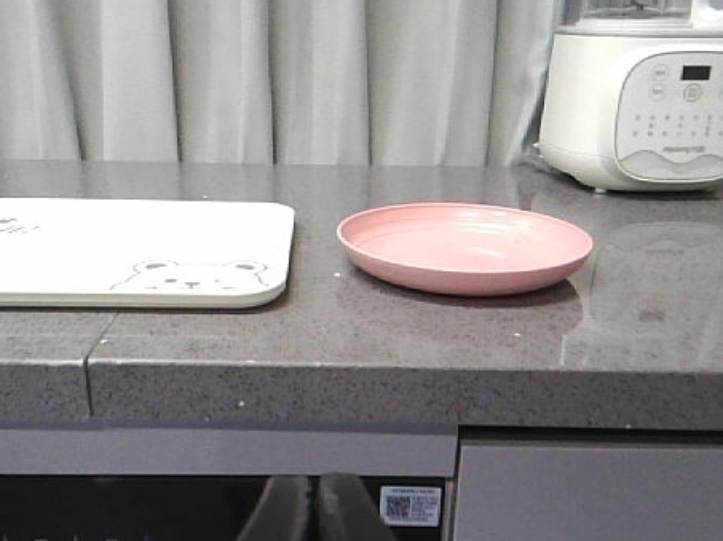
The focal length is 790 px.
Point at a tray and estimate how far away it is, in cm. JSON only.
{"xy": [48, 252], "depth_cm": 65.0}
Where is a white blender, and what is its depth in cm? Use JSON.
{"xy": [651, 104], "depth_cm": 81.3}
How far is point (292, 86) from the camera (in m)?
1.03
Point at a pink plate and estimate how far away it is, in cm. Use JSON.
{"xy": [470, 249], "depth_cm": 66.0}
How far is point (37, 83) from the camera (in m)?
1.01
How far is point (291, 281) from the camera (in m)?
0.60
